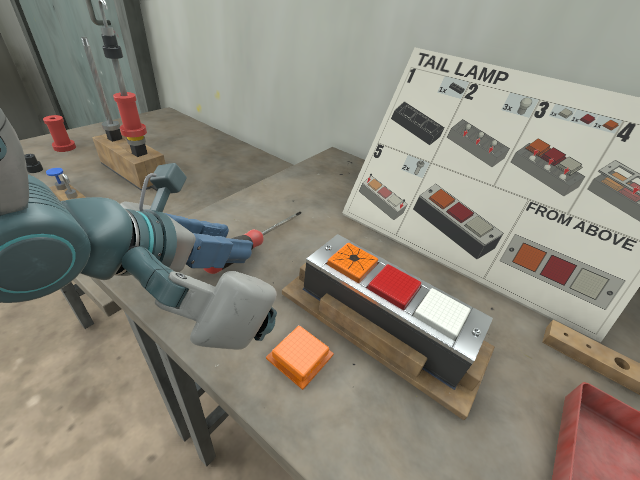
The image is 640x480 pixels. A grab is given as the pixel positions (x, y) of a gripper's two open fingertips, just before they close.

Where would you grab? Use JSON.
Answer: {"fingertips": [[278, 336], [325, 374]]}

